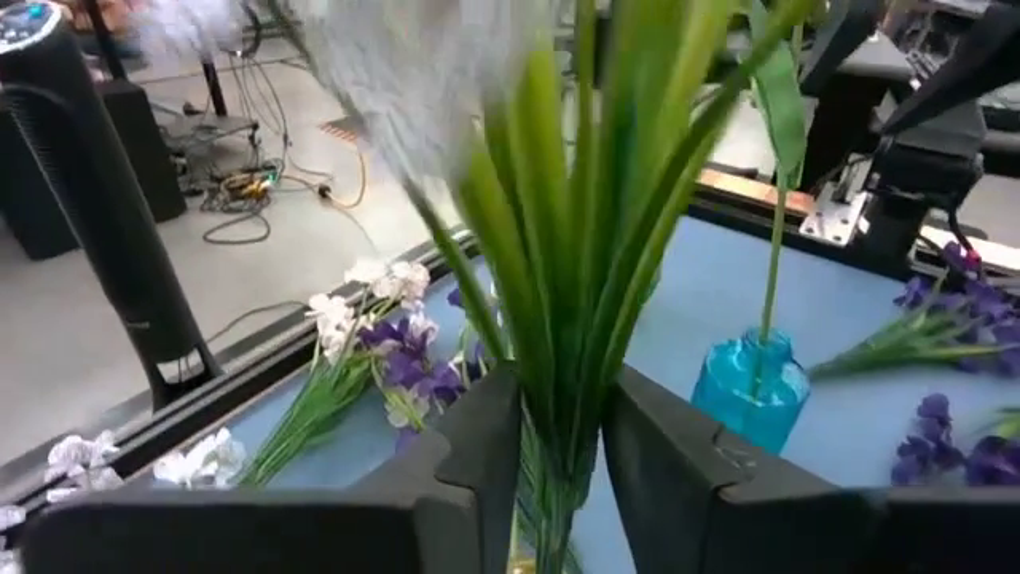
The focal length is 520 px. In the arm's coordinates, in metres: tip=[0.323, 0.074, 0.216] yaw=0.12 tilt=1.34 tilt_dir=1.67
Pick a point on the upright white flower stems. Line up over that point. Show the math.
Upright white flower stems: at (557, 319)
Going straight down, the gripper lands at: (562, 381)
Error right in the image ≈ -0.003 m
Error up in the image ≈ -0.001 m
Image right, in the arm's axes = (cos(yaw), sin(yaw)) = (cos(0.12), sin(0.12)) = (0.993, 0.120)
Image up, in the arm's axes = (-sin(yaw), cos(yaw)) = (-0.120, 0.993)
Move = error right × image right + error up × image up = -0.003 × (0.993, 0.120) + (-0.001) × (-0.120, 0.993) = (-0.003, -0.001) m
Goal = tip + move = (0.323, 0.074) + (-0.003, -0.001) = (0.320, 0.073) m
Length of the move = √((-0.003)² + (-0.001)²) = 0.003 m
Already lined up (within 0.02 m)? 0.003 < 0.02, so yes
